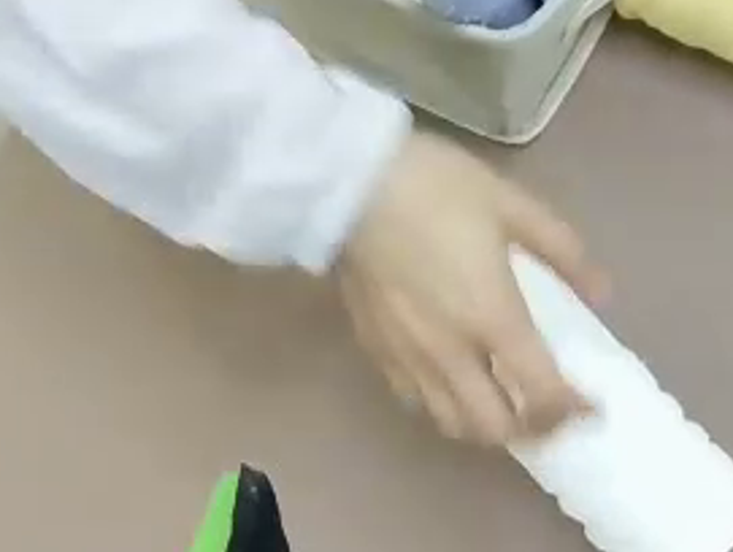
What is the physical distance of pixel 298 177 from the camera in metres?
0.405

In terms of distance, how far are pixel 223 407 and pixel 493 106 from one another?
0.228 metres

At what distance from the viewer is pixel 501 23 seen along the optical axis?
0.454 metres

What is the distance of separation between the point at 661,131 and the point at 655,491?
0.727 ft

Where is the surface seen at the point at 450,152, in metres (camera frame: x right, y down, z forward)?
(0.037, -0.054, 0.427)

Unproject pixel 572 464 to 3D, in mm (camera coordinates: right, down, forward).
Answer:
(97, 91, 457)

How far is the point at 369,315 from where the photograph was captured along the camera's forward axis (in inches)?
17.24

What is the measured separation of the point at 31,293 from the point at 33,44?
231 millimetres

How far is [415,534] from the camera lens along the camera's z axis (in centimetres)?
53.1

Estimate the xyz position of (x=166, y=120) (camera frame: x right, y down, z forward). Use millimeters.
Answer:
(-84, -64, 400)

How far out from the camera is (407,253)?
0.414 meters

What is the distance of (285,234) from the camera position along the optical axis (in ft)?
1.362

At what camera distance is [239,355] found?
0.565 metres

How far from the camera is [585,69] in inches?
22.40

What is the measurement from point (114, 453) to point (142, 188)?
210 mm

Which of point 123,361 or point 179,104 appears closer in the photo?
point 179,104

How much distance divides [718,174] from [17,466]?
17.91 inches

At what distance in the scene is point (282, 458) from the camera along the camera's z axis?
54.9 centimetres

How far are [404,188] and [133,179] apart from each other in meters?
0.117
